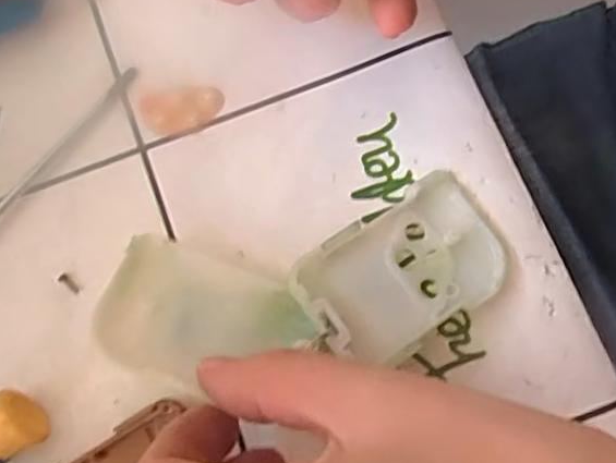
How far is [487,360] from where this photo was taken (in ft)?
0.59

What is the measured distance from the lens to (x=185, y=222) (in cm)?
19.4

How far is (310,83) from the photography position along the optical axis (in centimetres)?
20.3

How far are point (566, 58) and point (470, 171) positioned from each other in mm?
230

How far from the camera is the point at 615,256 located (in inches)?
13.99

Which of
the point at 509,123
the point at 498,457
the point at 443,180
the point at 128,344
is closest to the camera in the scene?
the point at 498,457

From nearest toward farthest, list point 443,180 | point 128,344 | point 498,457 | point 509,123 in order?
point 498,457 → point 128,344 → point 443,180 → point 509,123

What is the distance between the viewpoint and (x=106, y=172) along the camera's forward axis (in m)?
0.20

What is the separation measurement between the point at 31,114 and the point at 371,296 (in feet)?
0.40

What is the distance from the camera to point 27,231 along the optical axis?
0.20m

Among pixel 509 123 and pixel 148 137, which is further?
pixel 509 123

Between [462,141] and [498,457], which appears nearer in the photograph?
[498,457]

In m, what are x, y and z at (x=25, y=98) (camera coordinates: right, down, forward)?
(-0.091, -0.043, 0.206)

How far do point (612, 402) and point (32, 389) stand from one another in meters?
0.16

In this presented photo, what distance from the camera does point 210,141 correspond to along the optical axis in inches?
7.91

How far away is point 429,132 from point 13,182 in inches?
5.11

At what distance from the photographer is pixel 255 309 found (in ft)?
0.59

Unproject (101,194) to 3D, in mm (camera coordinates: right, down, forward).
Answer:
(-64, -11, 198)

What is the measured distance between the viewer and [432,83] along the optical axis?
7.87 inches

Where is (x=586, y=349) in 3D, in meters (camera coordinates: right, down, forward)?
(0.078, 0.033, 0.180)

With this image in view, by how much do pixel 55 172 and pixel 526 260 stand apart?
145 mm

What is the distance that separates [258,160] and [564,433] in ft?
0.38
